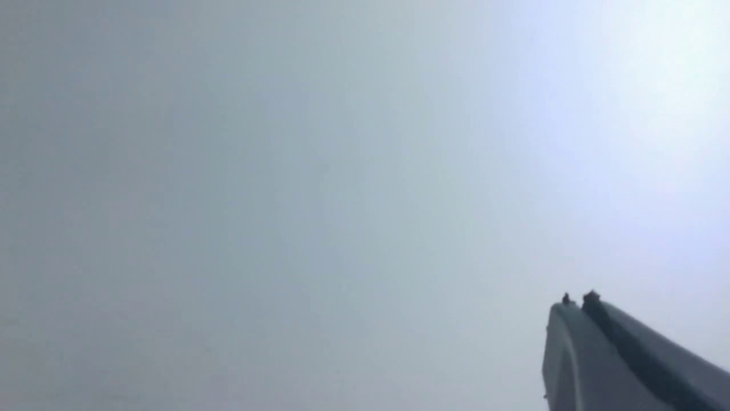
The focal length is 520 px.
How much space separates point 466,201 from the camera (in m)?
0.538

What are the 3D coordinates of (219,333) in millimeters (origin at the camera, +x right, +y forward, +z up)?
(-158, 566, -133)

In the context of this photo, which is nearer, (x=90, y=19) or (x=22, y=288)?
(x=90, y=19)

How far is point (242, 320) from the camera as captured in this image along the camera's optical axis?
0.563 metres

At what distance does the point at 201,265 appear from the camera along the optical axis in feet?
1.818

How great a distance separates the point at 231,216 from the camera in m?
0.544

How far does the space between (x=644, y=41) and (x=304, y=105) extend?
0.339 meters

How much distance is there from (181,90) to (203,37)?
5.7 cm

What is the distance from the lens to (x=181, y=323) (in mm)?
565

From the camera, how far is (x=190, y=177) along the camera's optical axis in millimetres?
539

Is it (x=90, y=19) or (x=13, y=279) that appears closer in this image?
(x=90, y=19)

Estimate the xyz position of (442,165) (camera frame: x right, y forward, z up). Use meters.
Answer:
(0.080, 0.533, 0.047)

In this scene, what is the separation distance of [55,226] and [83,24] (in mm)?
209

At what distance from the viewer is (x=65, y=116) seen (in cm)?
52.8

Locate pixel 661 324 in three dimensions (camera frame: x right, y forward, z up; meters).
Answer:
(0.315, 0.554, -0.121)

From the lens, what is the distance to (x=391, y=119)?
1.724 feet

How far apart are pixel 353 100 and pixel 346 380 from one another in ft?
0.995

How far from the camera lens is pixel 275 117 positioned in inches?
20.75

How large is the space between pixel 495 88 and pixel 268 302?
324 mm

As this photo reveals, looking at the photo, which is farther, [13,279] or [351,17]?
[13,279]

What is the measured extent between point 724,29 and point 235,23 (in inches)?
18.88
